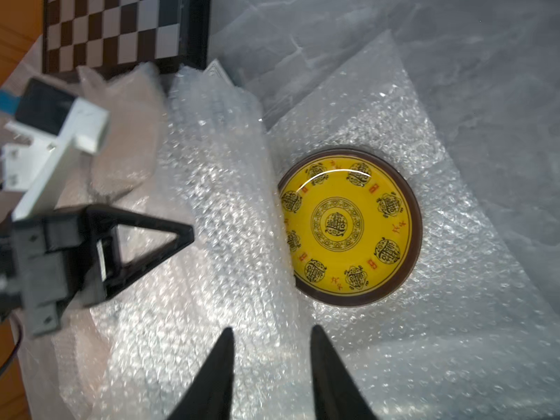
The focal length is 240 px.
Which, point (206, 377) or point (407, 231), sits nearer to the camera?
point (206, 377)

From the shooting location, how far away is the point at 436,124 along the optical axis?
22.6 centimetres

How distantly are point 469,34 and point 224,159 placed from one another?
9.85 inches

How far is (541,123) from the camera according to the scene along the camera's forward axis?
0.20 m

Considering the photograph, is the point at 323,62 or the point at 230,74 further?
the point at 230,74

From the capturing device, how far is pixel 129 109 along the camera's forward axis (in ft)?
1.08

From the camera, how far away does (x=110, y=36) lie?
13.18 inches

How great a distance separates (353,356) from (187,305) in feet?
0.63

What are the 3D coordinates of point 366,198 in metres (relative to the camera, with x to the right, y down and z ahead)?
(0.091, -0.012, 0.252)

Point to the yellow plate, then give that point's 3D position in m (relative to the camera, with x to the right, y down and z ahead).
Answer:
(348, 225), at (0.074, 0.015, 0.261)

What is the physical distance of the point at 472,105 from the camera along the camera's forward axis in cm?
21.5

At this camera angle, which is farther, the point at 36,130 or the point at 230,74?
the point at 230,74

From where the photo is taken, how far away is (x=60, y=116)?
164 millimetres

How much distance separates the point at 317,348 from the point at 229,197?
18.0 cm

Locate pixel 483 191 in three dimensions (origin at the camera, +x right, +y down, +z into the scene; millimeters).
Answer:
(182, -16, 216)

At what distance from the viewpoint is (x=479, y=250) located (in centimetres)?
22.0

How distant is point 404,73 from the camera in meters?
0.23

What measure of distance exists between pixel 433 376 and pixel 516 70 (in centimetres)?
27.2
